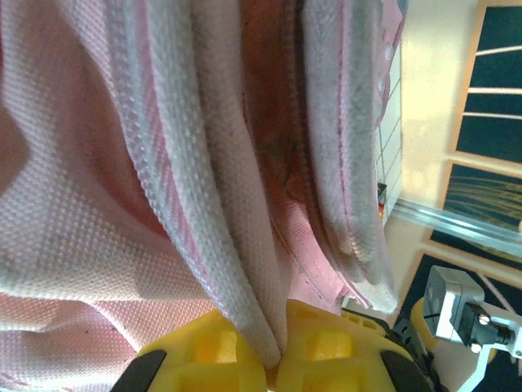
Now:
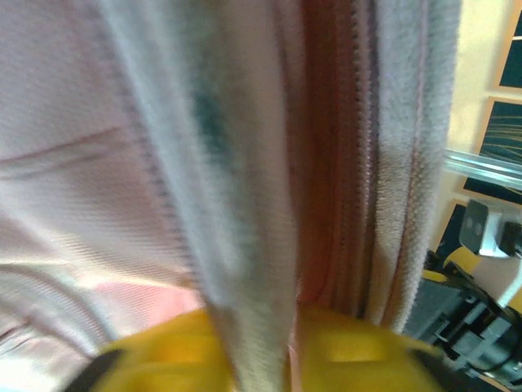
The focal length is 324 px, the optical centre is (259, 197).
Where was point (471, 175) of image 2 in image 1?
[436, 227]
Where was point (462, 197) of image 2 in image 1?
[430, 247]
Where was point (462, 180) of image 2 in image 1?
[428, 231]
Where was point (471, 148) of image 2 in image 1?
[435, 203]
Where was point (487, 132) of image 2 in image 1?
[448, 190]
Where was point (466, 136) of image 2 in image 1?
[431, 192]
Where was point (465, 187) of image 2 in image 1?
[432, 238]
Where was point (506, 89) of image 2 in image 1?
[461, 154]
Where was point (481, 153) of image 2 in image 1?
[445, 208]
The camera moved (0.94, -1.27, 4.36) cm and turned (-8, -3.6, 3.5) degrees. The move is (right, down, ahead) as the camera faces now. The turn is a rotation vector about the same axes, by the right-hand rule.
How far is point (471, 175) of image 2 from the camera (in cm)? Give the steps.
In image 1: (436, 227)
Lens distortion: small
With the camera's turn undone = (436, 227) rotated by (8, 3.6, -3.5) degrees = (463, 170)
Disparity in x = 463 − 471 = -8 px, too small to triangulate
Depth by eye ≈ 80.2 cm
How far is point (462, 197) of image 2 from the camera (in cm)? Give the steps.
In image 1: (430, 247)
Lens distortion: small
With the camera's turn undone = (430, 247) rotated by (8, 3.6, -3.5) degrees = (457, 191)
Disparity in y = 191 − 197 = -6 px, too small to triangulate
Depth by eye ≈ 80.0 cm
